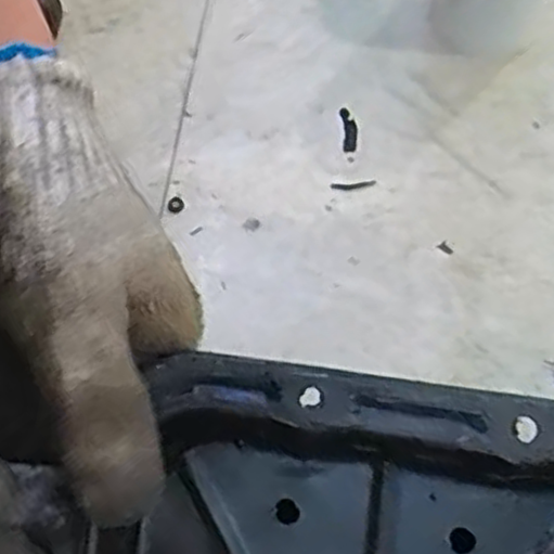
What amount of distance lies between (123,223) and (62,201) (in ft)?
0.063

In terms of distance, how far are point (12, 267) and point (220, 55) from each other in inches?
15.91

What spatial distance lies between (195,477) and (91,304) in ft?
0.280

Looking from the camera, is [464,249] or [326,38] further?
[326,38]

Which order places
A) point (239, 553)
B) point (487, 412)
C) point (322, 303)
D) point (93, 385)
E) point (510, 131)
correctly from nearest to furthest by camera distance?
1. point (93, 385)
2. point (487, 412)
3. point (239, 553)
4. point (322, 303)
5. point (510, 131)

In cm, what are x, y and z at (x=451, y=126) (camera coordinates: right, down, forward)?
(11.6, -10.1, 54.7)

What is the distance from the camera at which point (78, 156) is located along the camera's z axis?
226 mm

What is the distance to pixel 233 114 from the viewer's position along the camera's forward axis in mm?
565

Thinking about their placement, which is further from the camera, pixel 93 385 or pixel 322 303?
pixel 322 303

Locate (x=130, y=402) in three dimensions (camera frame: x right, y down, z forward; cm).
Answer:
(-4.1, 3.5, 22.4)

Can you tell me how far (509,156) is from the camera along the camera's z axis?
54.1cm

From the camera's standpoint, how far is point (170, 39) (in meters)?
0.605

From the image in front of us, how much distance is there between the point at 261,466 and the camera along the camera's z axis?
0.272m

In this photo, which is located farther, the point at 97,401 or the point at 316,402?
the point at 316,402

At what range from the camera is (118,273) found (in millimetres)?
225

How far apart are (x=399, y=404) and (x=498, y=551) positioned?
66 millimetres

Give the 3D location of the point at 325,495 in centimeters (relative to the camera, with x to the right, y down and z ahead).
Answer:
(1.5, 7.2, 27.0)

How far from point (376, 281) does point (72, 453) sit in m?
0.300

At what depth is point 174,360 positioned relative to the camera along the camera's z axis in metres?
0.244

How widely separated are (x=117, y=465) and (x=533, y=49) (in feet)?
1.521

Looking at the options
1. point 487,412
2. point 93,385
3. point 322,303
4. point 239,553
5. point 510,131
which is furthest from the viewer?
point 510,131

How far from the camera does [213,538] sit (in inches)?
10.65

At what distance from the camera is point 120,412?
22.1 centimetres
